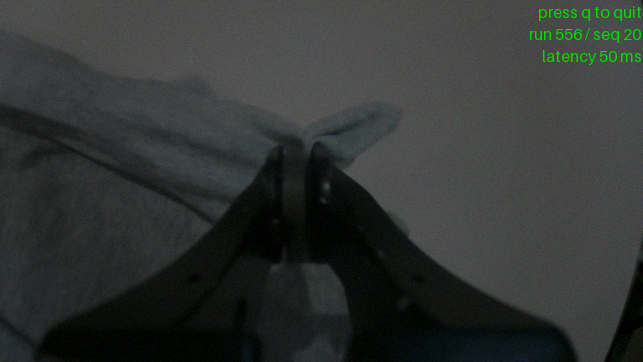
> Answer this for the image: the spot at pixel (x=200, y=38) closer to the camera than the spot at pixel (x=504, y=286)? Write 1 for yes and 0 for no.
1
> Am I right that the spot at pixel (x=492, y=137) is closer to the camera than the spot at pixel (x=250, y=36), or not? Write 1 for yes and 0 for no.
0
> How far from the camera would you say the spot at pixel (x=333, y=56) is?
21 centimeters
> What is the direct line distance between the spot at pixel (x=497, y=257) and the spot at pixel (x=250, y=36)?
26 centimeters
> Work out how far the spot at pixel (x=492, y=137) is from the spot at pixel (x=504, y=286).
13 centimeters
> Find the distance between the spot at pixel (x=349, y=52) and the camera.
22 centimeters
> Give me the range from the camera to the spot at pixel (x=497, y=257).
23 centimeters
